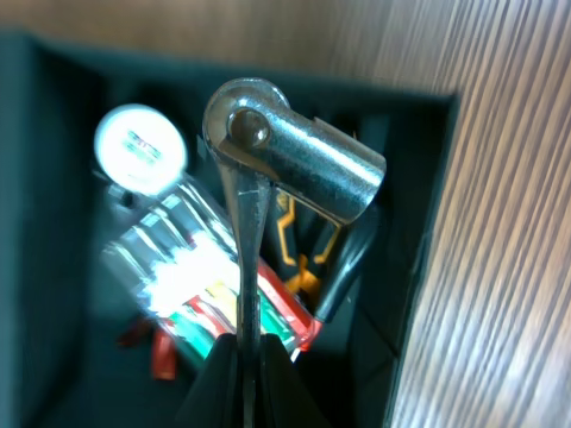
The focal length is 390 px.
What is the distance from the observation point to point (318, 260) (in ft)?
0.750

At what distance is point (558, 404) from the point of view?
279mm

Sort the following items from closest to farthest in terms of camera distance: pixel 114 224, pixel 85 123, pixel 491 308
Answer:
1. pixel 85 123
2. pixel 114 224
3. pixel 491 308

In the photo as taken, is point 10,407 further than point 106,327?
No

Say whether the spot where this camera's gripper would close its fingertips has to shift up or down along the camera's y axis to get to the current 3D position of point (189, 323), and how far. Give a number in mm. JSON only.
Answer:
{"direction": "down", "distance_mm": 28}

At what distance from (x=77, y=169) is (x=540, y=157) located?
0.277 meters

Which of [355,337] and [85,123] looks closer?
[85,123]

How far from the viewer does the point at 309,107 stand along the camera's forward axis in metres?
0.224

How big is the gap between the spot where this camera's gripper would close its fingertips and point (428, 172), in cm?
12.2

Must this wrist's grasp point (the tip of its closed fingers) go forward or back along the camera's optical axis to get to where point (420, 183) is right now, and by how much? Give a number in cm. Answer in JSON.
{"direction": "forward", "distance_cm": 8.9}

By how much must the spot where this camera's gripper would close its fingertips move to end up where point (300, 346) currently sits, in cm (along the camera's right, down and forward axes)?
(1.7, 4.0, 12.2)

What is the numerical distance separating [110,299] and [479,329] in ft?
0.809

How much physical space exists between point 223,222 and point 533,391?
243mm

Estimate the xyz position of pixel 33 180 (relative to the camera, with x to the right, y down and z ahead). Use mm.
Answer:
(-119, -16, 172)

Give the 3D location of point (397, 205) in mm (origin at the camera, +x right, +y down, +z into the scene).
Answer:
(57, -5, 204)

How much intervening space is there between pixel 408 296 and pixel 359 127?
106 mm

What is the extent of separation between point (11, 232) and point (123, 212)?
0.071 meters

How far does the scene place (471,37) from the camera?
23.8 cm

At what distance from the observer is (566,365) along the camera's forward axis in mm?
275

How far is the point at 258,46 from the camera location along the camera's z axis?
23.1 centimetres

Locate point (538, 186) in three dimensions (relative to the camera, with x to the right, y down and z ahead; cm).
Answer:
(15.7, -1.7, 25.4)

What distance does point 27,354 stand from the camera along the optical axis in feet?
0.581

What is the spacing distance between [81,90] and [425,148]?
0.176m

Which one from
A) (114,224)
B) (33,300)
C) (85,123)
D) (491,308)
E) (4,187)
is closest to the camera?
(4,187)

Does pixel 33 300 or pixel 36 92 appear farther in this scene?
pixel 33 300

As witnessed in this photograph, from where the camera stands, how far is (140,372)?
0.818 feet

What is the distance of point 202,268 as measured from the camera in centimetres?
20.9
